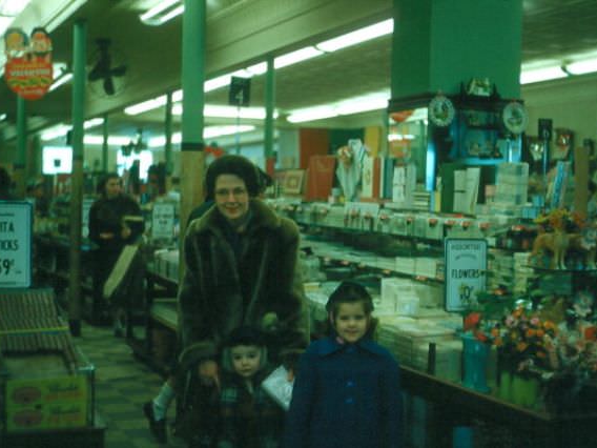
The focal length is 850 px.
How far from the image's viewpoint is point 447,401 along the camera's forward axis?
14.3 feet

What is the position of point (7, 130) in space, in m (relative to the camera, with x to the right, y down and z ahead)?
(-12.21, -3.91, 36.11)

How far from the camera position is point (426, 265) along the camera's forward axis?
5536 millimetres

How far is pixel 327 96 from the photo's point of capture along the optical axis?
71.5 feet

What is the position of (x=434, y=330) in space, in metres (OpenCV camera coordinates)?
(0.77, 0.60, 4.83)

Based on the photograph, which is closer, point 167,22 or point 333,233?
point 333,233

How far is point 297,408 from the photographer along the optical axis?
10.3ft

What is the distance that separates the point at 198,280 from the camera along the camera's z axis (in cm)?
384

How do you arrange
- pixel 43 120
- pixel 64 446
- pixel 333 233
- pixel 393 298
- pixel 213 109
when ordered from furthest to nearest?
pixel 43 120
pixel 213 109
pixel 333 233
pixel 393 298
pixel 64 446

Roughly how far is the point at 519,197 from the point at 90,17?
8005mm

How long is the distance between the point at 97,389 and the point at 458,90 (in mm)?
4200

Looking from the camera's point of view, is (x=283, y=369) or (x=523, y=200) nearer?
(x=283, y=369)

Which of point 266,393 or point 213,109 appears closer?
point 266,393

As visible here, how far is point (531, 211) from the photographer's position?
5371 millimetres

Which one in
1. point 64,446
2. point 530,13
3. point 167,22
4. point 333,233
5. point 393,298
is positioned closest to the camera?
point 64,446

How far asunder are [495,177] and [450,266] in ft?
4.83

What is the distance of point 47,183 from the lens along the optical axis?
804 inches

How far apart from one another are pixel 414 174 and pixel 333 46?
556cm

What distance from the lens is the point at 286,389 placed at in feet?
12.1

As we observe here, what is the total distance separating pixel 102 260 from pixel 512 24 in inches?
216

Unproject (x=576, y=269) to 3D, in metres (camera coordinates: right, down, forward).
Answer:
(1.40, 0.23, 4.30)

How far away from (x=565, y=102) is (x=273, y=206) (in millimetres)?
11044

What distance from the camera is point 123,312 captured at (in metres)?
10.3
